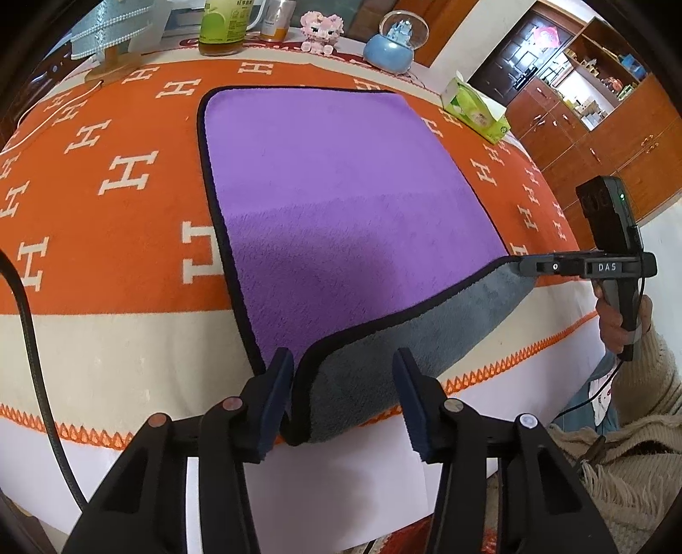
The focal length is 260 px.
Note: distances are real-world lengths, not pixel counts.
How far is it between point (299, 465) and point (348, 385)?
0.058 meters

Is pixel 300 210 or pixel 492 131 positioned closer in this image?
pixel 300 210

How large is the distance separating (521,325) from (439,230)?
0.466 ft

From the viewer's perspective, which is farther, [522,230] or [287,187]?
[522,230]

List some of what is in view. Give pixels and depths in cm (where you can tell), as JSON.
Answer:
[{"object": "black cable", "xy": [35, 362]}, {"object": "snow globe", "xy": [395, 42]}, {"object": "pink toy", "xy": [319, 31]}, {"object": "purple towel", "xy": [342, 191], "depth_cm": 20.1}, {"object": "orange blanket", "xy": [128, 170], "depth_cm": 14.6}, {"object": "green tissue box", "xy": [475, 111], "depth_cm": 36.2}]

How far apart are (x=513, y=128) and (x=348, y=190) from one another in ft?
7.542

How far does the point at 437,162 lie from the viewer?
0.901ft

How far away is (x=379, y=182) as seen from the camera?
0.221 meters

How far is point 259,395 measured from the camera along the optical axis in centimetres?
8.1

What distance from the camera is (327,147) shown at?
216 mm

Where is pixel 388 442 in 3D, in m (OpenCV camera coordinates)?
(0.032, 0.099, 0.147)

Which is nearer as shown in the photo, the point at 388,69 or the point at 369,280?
the point at 369,280

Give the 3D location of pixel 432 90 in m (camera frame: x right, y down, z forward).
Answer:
(0.208, -0.441, 0.434)

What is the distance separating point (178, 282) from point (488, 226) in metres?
0.309

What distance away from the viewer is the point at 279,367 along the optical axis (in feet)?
0.333

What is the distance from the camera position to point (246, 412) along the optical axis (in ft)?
0.239

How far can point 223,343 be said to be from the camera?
0.136 m

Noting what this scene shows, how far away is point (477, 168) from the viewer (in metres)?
0.328
